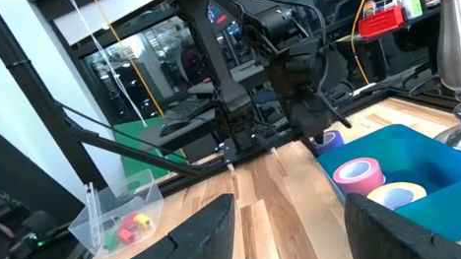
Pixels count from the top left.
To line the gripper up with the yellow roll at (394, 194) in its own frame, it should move 0.12 metres to the right and 0.10 metres down.
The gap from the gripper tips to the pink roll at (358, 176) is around 0.27 metres.
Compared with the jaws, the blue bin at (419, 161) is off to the right.
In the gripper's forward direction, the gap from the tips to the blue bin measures 0.29 metres.
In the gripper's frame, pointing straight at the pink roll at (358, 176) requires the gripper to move down.
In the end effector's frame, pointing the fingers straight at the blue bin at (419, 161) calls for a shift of 0.19 metres to the right and 0.10 metres down.
